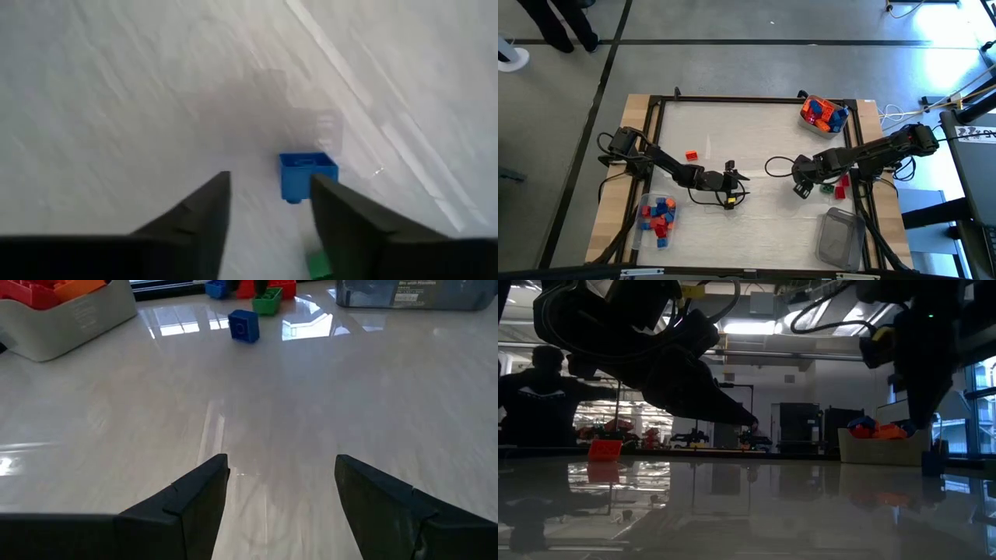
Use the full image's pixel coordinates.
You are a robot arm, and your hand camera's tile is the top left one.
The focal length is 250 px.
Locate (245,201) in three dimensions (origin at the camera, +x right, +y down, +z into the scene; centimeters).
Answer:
(-0.1, 4.5, 18.3)

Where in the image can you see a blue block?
[306,175]

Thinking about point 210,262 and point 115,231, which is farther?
point 115,231

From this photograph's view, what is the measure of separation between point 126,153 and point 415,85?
200 mm

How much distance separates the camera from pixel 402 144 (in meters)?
0.168

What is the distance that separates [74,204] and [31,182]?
0.119 feet

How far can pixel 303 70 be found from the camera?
164mm

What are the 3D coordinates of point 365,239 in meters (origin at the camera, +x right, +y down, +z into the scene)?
(0.031, 0.026, 0.066)

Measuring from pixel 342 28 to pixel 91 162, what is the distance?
7.68 inches

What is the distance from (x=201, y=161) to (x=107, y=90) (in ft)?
0.267

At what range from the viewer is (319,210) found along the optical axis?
0.097 meters

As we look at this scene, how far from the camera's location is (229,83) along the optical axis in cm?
16.8

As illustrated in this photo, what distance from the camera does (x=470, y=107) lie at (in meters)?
0.161

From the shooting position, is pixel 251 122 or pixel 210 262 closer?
pixel 210 262

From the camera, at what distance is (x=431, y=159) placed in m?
0.169

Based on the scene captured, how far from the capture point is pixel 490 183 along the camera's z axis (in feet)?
0.555

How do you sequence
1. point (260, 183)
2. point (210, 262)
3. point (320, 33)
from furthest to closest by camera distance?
point (260, 183), point (320, 33), point (210, 262)

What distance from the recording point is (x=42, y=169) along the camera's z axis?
0.189m
